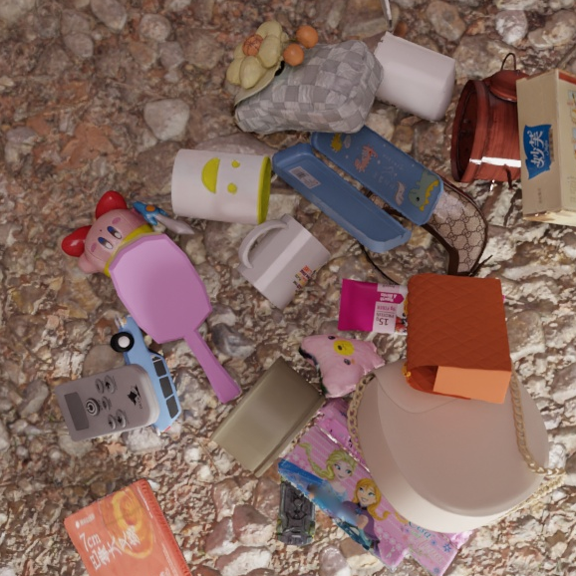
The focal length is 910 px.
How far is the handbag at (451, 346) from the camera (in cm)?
101.8
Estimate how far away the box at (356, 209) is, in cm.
106.4
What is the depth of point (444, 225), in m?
1.07
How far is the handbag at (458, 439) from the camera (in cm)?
103.7
